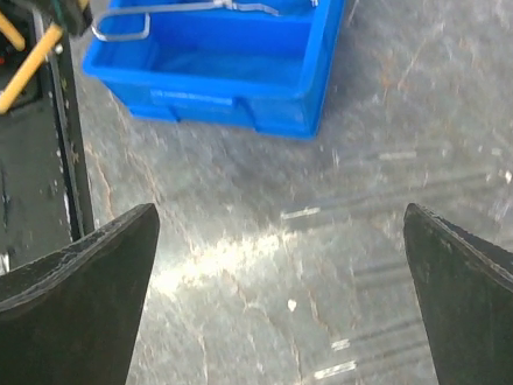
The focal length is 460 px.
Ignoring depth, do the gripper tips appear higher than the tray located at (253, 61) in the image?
no

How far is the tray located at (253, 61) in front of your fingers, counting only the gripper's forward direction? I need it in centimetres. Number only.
28.4

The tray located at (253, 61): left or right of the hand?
left

